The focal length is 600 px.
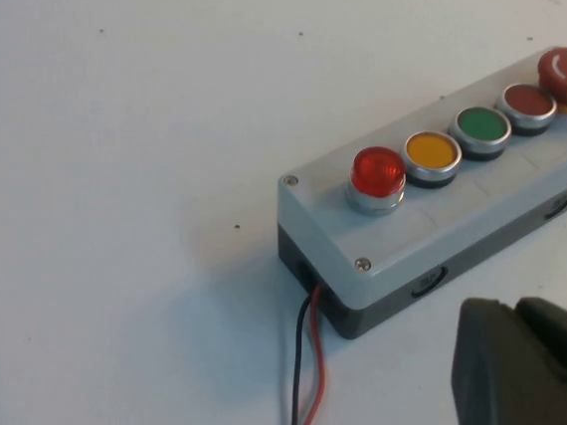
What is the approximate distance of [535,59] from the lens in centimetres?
34.4

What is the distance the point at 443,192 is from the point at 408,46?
0.706 ft

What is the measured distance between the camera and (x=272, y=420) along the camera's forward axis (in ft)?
0.965

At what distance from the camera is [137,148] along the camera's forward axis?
0.404 m

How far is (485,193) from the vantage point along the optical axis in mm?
290

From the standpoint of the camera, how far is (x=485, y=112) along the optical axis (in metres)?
0.303

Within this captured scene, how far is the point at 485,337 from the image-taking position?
8.7 cm

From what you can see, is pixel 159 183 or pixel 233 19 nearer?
pixel 159 183

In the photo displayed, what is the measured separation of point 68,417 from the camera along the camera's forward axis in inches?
11.61

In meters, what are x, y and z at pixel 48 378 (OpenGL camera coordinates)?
(-0.120, -0.085, -0.307)

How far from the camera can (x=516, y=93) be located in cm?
31.2

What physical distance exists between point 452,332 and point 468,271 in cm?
4.1

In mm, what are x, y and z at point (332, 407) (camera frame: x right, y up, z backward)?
(24, -96, -298)

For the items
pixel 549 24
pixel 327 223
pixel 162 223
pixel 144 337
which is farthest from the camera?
pixel 549 24

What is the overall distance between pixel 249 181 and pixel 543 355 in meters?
0.315

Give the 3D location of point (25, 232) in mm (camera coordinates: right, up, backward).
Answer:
(-155, -12, -363)

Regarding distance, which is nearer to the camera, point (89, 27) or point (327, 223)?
point (327, 223)

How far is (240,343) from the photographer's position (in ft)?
1.044

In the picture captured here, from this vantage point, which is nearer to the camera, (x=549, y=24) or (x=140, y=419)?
(x=140, y=419)

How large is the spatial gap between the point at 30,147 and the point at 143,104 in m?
0.082

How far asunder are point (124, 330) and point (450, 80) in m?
0.288

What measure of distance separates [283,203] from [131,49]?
0.777 feet

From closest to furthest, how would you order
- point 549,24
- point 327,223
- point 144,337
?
point 327,223 < point 144,337 < point 549,24
